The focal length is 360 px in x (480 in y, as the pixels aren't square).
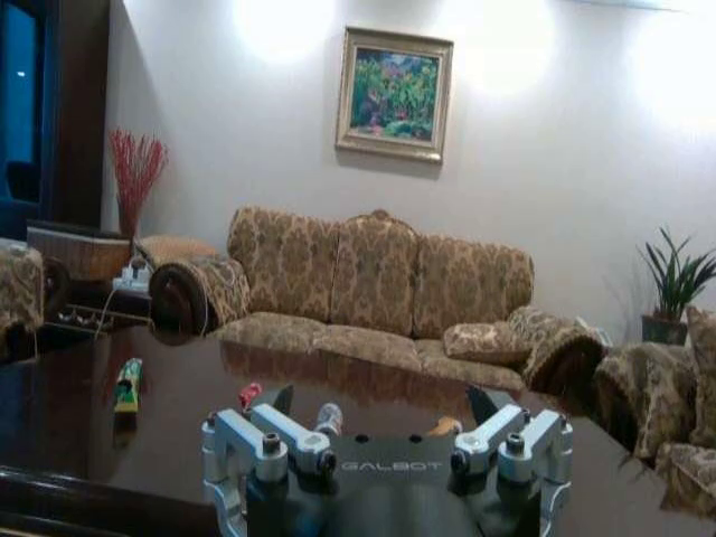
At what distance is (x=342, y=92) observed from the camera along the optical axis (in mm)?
2694

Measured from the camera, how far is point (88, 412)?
0.809m

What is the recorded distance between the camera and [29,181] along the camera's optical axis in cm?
245.1

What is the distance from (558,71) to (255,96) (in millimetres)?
2231

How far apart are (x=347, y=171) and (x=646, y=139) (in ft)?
7.107

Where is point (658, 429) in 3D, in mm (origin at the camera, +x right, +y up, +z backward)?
(1132, -446, -1374)

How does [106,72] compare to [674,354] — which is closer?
[674,354]

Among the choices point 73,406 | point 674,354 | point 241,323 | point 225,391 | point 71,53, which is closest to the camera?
point 73,406

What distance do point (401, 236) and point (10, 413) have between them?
202.0 cm

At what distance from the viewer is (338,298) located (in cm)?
240.7

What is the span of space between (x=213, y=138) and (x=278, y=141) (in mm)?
499

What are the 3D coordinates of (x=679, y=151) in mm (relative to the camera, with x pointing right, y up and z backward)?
(2283, 654, -2592)

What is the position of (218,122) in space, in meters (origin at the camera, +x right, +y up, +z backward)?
(-1.084, 0.859, -2.748)

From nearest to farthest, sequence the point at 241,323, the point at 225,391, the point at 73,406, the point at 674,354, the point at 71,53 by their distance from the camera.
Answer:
the point at 73,406 < the point at 225,391 < the point at 674,354 < the point at 241,323 < the point at 71,53

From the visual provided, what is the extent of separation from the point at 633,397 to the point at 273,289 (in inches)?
77.36

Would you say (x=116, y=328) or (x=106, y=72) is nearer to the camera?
(x=116, y=328)

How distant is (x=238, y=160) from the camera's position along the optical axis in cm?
275.4

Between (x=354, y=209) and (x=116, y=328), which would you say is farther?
(x=354, y=209)

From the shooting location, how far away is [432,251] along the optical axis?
242.6cm

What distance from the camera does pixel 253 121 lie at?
2739 mm

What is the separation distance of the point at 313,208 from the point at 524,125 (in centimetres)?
161.3

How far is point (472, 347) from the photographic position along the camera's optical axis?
191.4cm

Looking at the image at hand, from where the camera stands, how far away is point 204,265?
2.029 meters
